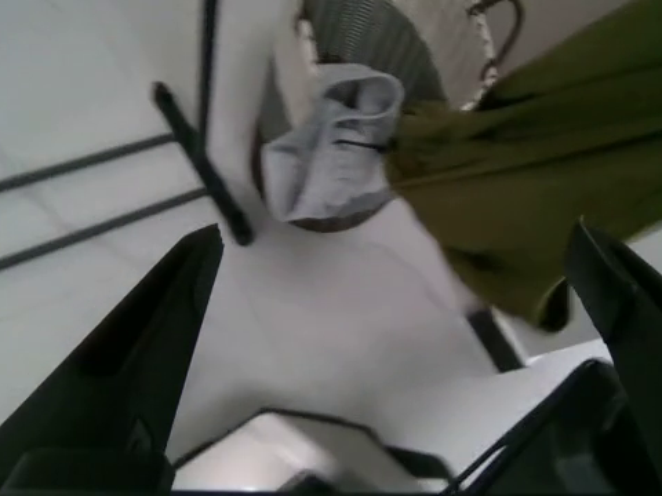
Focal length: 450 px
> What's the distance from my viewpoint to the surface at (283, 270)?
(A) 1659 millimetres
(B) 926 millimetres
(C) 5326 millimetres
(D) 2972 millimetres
B
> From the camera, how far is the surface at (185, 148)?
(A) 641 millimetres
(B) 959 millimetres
B
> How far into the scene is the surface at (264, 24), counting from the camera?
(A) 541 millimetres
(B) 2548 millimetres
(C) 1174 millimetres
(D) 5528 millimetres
C
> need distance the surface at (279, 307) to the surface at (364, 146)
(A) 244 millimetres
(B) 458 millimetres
B
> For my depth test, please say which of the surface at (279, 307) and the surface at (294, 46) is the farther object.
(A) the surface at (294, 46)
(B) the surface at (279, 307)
B
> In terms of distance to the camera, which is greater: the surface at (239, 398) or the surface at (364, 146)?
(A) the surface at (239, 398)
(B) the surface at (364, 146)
A
